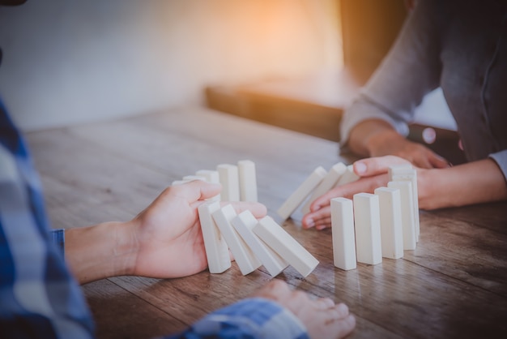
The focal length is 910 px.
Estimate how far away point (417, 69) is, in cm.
128.7
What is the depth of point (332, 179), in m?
1.074
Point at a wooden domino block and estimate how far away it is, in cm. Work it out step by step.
Pixel: (343, 233)
Endpoints: (341, 198), (346, 269)
Size in the image = √((346 - 341)² + (269 - 198)²) = 71 px
True size ≈ 7.3 cm
Distance from the camera = focal length × true size / size in the image = 910 × 7.3 / 71 = 93.6 cm
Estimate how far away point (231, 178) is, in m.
1.068
